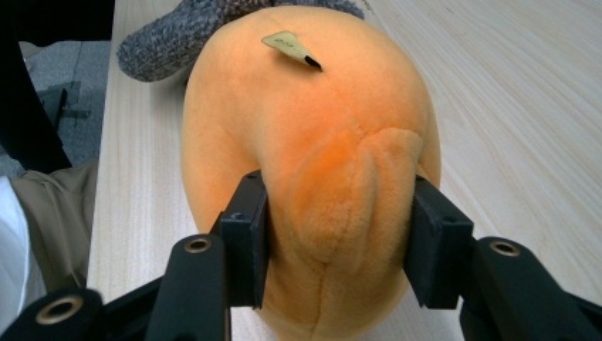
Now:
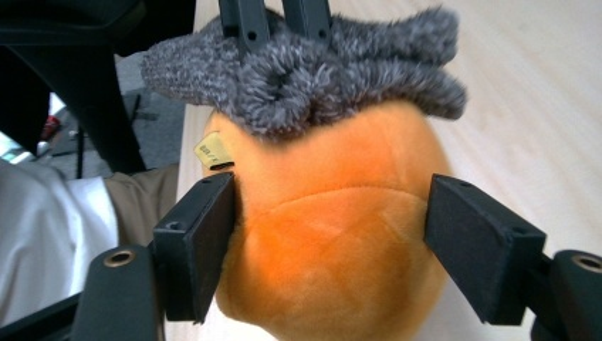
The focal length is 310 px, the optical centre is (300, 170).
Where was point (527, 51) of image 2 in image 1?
[453, 32]
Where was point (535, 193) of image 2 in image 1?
[465, 161]
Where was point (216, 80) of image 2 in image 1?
moved
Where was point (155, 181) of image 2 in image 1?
[78, 177]
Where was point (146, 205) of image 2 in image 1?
[67, 203]
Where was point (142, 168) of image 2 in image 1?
[67, 166]
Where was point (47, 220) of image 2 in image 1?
out of view
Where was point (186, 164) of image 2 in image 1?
[107, 150]
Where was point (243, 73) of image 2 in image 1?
moved
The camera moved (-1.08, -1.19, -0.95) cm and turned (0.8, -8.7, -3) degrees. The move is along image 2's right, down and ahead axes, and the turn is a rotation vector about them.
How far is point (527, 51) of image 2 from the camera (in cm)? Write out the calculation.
Match in image 1: (453, 32)
Lens distortion: small
With the camera's turn undone = (453, 32) rotated by (-0.8, 8.7, 3) degrees = (523, 34)
Shift in y = 34 − 51 = -17 px
Pixels from centre = 34 − 170 = -136 px
Depth = (focal length × move down − pixels from centre × move ahead) / shift = (310 × (-1.19) − (-136) × (-0.95)) / (-17) = (-368.9 − 129.2) / (-17) = -498.1 / (-17) = 29.3 cm
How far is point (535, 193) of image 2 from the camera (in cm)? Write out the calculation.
Match in image 1: (465, 161)
Lens distortion: small
With the camera's turn undone = (465, 161) rotated by (-0.8, 8.7, 3) degrees = (531, 175)
Shift in y = 175 − 193 = -18 px
Pixels from centre = 175 − 170 = 5 px
Depth = (focal length × move down − pixels from centre × move ahead) / shift = (310 × (-1.19) − 5 × (-0.95)) / (-18) = (-368.9 − (-4.75)) / (-18) = -364.15 / (-18) = 20.2 cm
